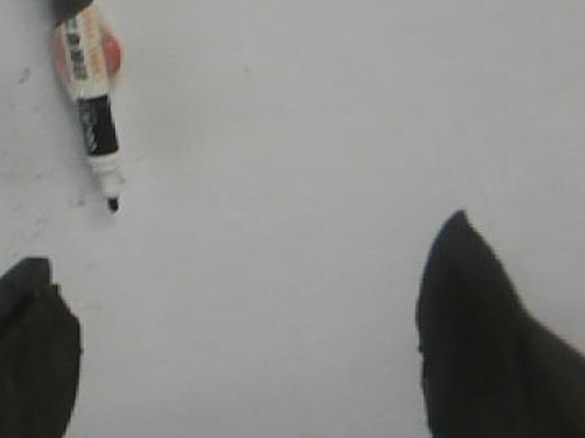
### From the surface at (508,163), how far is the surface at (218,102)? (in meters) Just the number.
0.15

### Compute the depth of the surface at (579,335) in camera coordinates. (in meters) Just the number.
0.46

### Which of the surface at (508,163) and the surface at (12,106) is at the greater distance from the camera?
surface at (508,163)

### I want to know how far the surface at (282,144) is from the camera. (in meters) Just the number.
0.39

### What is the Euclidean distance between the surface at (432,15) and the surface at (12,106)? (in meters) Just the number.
0.20

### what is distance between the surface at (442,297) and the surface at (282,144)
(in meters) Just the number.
0.28

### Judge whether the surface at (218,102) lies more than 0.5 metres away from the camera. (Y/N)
N

